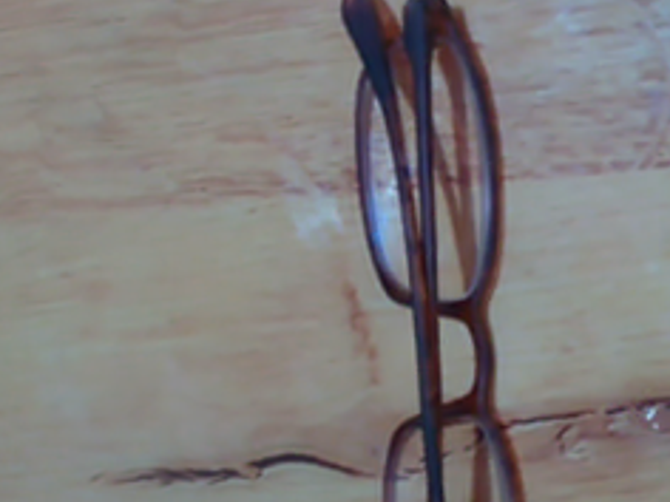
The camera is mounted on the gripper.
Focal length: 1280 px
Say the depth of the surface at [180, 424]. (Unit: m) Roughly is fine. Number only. 0.27
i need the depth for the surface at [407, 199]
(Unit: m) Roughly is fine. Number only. 0.24
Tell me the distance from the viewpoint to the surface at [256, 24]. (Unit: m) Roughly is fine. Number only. 0.26
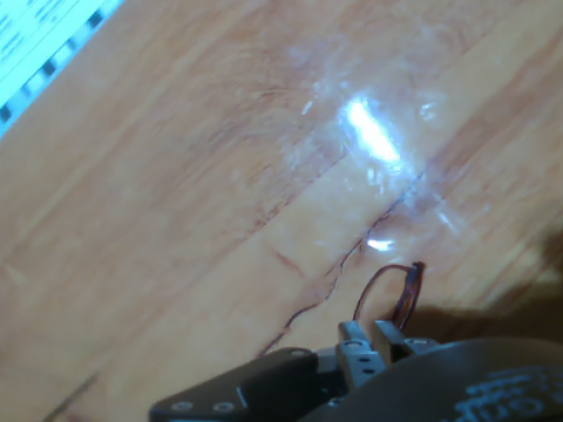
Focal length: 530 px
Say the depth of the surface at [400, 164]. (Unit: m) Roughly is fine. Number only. 0.29
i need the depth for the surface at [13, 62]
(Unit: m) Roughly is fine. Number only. 0.36
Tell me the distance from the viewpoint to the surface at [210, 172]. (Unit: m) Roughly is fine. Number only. 0.32
